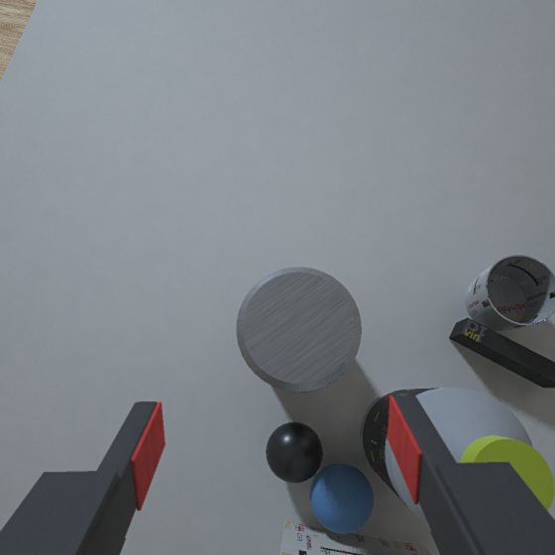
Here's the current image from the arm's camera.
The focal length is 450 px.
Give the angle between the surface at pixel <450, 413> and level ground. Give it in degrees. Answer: 58°
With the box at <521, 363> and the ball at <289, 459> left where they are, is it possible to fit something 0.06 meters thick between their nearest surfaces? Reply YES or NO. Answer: YES
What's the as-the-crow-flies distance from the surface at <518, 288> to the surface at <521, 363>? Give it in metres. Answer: 0.06 meters
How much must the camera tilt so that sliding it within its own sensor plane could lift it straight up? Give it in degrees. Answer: 75°
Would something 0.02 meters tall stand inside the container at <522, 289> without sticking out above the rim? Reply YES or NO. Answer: YES
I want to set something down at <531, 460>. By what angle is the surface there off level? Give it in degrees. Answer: 0°
